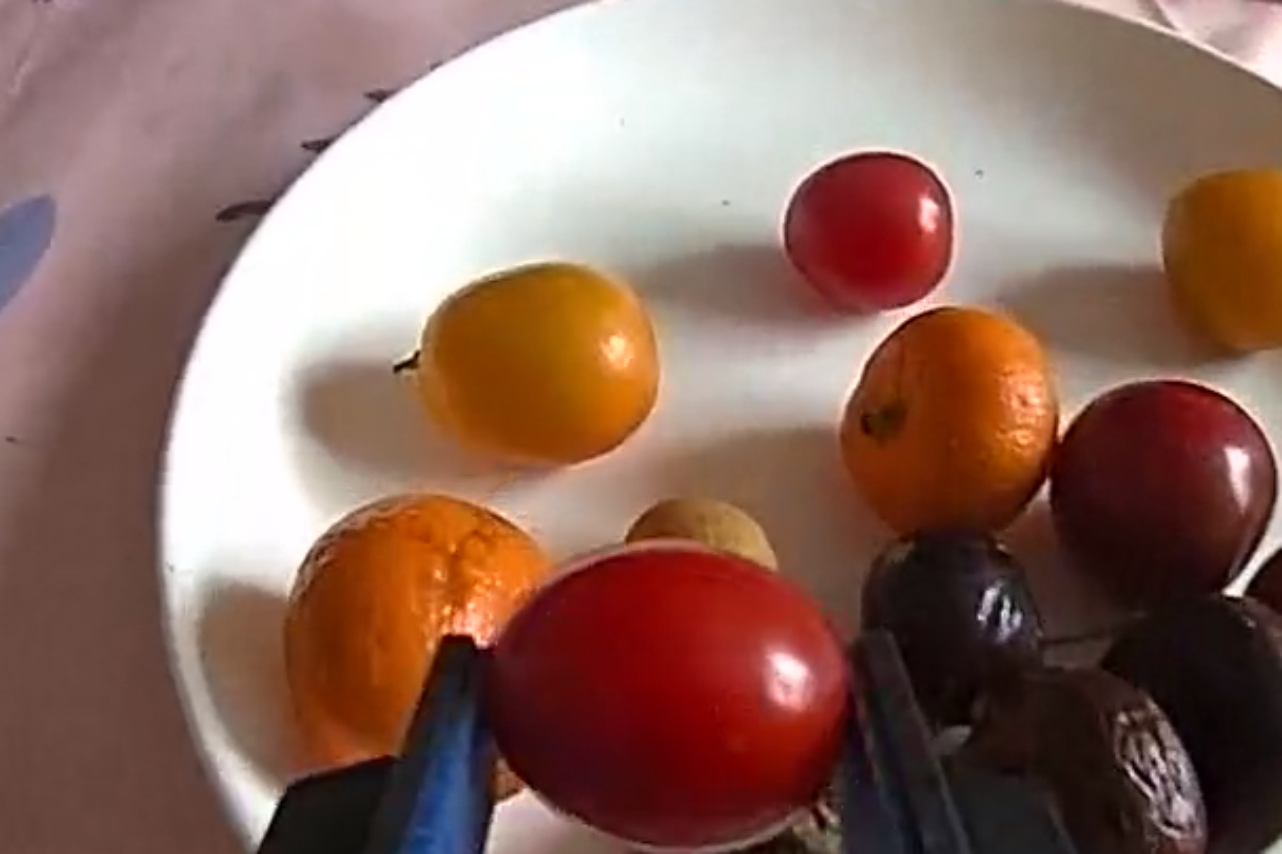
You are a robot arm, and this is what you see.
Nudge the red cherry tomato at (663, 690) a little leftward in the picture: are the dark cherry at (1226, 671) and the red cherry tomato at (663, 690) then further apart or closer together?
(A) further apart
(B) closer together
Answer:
A
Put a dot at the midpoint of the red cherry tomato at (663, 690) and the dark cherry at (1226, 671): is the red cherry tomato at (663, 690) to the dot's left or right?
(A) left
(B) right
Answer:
A
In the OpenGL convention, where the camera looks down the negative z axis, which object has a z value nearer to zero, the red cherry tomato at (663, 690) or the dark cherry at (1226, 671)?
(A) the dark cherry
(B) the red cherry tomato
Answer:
B
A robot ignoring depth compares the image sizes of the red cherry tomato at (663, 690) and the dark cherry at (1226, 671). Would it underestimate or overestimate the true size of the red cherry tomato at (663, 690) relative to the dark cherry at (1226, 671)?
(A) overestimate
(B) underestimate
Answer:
A
